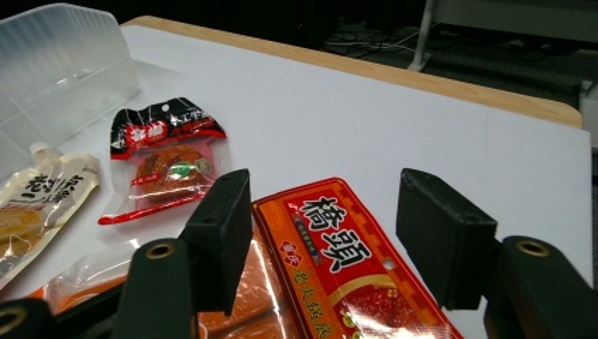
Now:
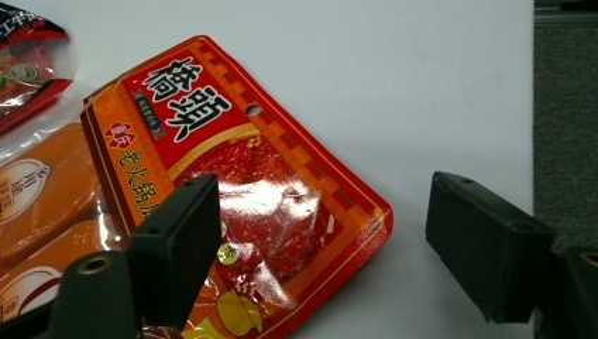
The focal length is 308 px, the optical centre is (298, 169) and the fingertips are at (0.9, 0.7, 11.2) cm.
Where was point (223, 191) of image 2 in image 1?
[373, 328]
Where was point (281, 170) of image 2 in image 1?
[415, 324]
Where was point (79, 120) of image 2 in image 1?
[256, 225]
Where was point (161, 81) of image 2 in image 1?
[314, 212]
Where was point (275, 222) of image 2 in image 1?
out of view
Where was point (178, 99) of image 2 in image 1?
[329, 234]
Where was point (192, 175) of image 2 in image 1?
[347, 307]
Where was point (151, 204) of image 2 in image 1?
[321, 322]
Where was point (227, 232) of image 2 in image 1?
out of view
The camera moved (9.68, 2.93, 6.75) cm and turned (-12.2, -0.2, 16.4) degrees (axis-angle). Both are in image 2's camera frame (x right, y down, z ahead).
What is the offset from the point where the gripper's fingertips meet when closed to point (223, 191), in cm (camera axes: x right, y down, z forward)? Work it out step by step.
In image 1: (373, 328)
Lens distortion: small
With the camera's turn undone = (373, 328) rotated by (12.2, 0.2, -16.4) degrees = (399, 228)
Shift in x = 399 - 223 = 176 px
Pixels from centre = 399 - 298 = 101 px
Depth = (focal length · move right - pixels from centre · move ahead) / shift = (308 · 9.68 - 101 · 6.75) / 176 = (2981.44 - 681.75) / 176 = 2299.69 / 176 = 13.1 cm
Right of the camera = (x - centre x) · depth / focal length = (223 - 298) · 13.1 / 308 = -3.2 cm
Down from the camera = (y - centre y) · depth / focal length = (191 - 169) · 13.1 / 308 = 0.9 cm
Offset = (right, down, depth) - fingertips = (-3.2, 0.9, 13.1) - (0.9, 0.7, 11.2) = (-4.1, 0.2, 1.9) cm
Between the fingers? no
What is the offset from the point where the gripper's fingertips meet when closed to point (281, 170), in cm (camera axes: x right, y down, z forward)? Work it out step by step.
In image 1: (415, 324)
Lens distortion: small
With the camera's turn undone = (415, 324) rotated by (12.2, 0.2, -16.4) degrees = (436, 214)
Shift in x = 436 - 281 = 155 px
Pixels from centre = 436 - 298 = 138 px
Depth = (focal length · move right - pixels from centre · move ahead) / shift = (308 · 9.68 - 138 · 6.75) / 155 = (2981.44 - 931.5) / 155 = 2049.94 / 155 = 13.2 cm
Right of the camera = (x - centre x) · depth / focal length = (281 - 298) · 13.2 / 308 = -0.7 cm
Down from the camera = (y - centre y) · depth / focal length = (170 - 169) · 13.2 / 308 = 0.0 cm
Offset = (right, down, depth) - fingertips = (-0.7, 0.0, 13.2) - (0.9, 0.7, 11.2) = (-1.6, -0.7, 2.0) cm
Between the fingers? no
